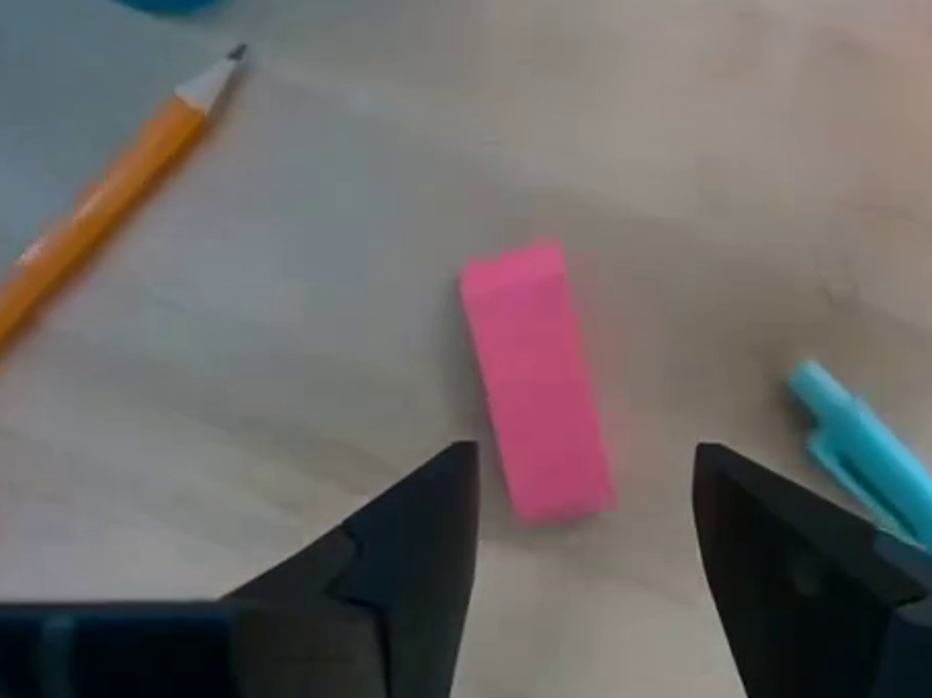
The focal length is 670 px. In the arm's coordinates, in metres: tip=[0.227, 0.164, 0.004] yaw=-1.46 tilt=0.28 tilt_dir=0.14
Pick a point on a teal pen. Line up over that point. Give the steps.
Teal pen: at (910, 506)
Spot straight below the gripper: (591, 457)
Offset right in the picture ~ 0.061 m
Offset up in the picture ~ -0.011 m
Picture right, in the arm's axes = (cos(yaw), sin(yaw)) = (cos(-1.46), sin(-1.46)) = (0.111, -0.994)
Picture up, in the arm's axes = (-sin(yaw), cos(yaw)) = (0.994, 0.111)
Move = offset right * picture right + offset up * picture up = 0.061 * (0.111, -0.994) + (-0.011) * (0.994, 0.111) = (-0.004, -0.062) m
Target = tip + move = (0.227, 0.164) + (-0.004, -0.062) = (0.223, 0.102) m
Length of the move = sqrt((-0.004)**2 + (-0.062)**2) = 0.062 m
Already lined up (within 0.02 m)? 0.062 >= 0.02, so no
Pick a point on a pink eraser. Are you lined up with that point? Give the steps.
Pink eraser: at (533, 381)
Spot straight below the gripper: (591, 457)
Offset right in the picture ~ -0.010 m
Offset up in the picture ~ 0.014 m
Picture right, in the arm's axes = (cos(yaw), sin(yaw)) = (cos(-1.46), sin(-1.46)) = (0.111, -0.994)
Picture up, in the arm's axes = (-sin(yaw), cos(yaw)) = (0.994, 0.111)
Move = offset right * picture right + offset up * picture up = -0.010 * (0.111, -0.994) + 0.014 * (0.994, 0.111) = (0.013, 0.011) m
Target = tip + move = (0.227, 0.164) + (0.013, 0.011) = (0.240, 0.175) m
Length of the move = sqrt(0.013**2 + 0.011**2) = 0.017 m
Lined up (within 0.02 m)? 0.017 < 0.02, so yes
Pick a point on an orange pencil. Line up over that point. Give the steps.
Orange pencil: at (46, 265)
Spot straight below the gripper: (591, 457)
Offset right in the picture ~ -0.100 m
Offset up in the picture ~ 0.036 m
Picture right, in the arm's axes = (cos(yaw), sin(yaw)) = (cos(-1.46), sin(-1.46)) = (0.111, -0.994)
Picture up, in the arm's axes = (-sin(yaw), cos(yaw)) = (0.994, 0.111)
Move = offset right * picture right + offset up * picture up = -0.100 * (0.111, -0.994) + 0.036 * (0.994, 0.111) = (0.025, 0.103) m
Target = tip + move = (0.227, 0.164) + (0.025, 0.103) = (0.252, 0.267) m
Length of the move = sqrt(0.025**2 + 0.103**2) = 0.106 m
Already lined up (within 0.02 m)? 0.106 >= 0.02, so no
